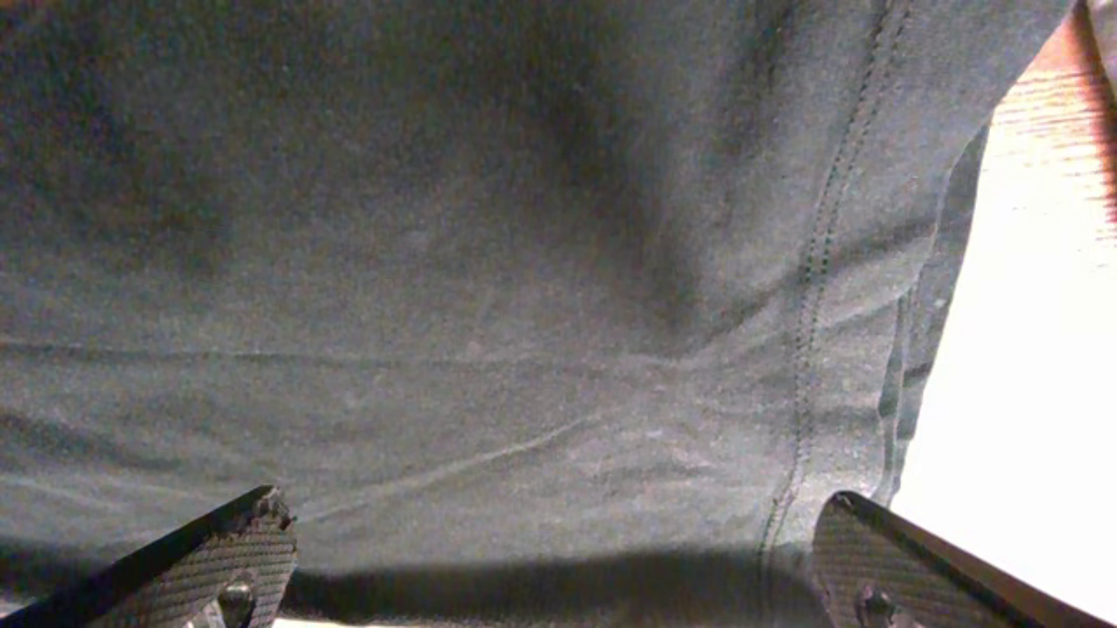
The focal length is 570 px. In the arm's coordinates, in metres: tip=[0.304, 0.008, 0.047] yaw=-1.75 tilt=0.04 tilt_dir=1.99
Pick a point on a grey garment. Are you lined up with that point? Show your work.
Grey garment: pixel (479, 267)
Where the gripper would land: (561, 375)
Error right in the picture ≈ -0.018 m
Error up in the picture ≈ 0.028 m
Picture right, in the arm's axes = (cos(yaw), sin(yaw)) = (cos(-1.75), sin(-1.75)) = (-0.178, -0.984)
Picture up, in the arm's axes = (-sin(yaw), cos(yaw)) = (0.984, -0.178)
Move = error right * picture right + error up * picture up = -0.018 * (-0.178, -0.984) + 0.028 * (0.984, -0.178) = (0.031, 0.013) m
New position = tip + move = (0.304, 0.008) + (0.031, 0.013) = (0.335, 0.021) m
Length of the move = sqrt(0.031^2 + 0.013^2) = 0.034 m
Lined up (within 0.02 m)? 0.034 >= 0.02, so no
